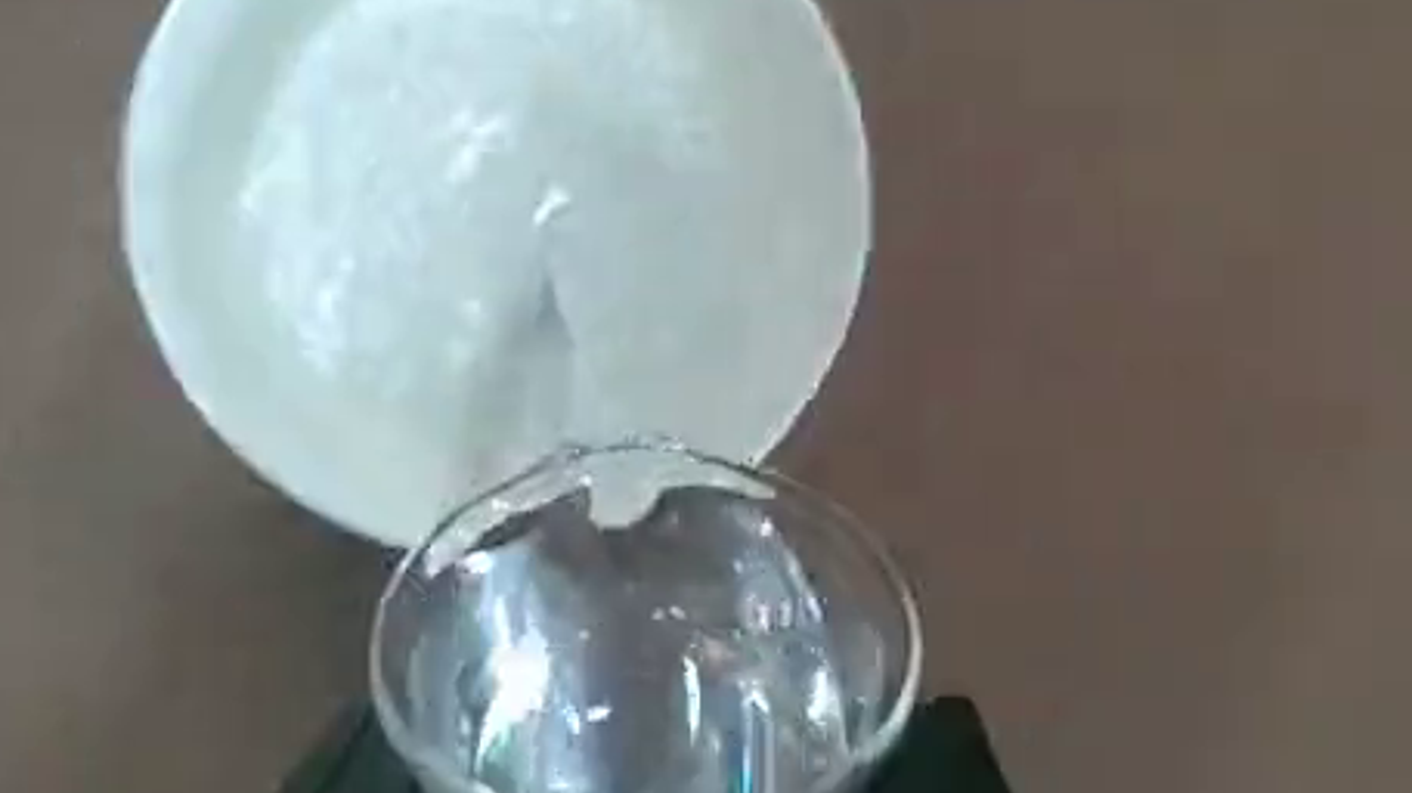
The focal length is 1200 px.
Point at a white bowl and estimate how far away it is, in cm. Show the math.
Location: (496, 134)
Edges: (127, 253), (846, 80)
Size in the image = √((846 - 127)² + (253 - 80)²) = 740 px
Actual size ≈ 11.7 cm
Depth = focal length × actual size / size in the image = 1200 × 11.7 / 740 = 19.0 cm
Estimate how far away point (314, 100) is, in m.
0.198
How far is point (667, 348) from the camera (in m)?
0.209
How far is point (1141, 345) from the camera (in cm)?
27.4
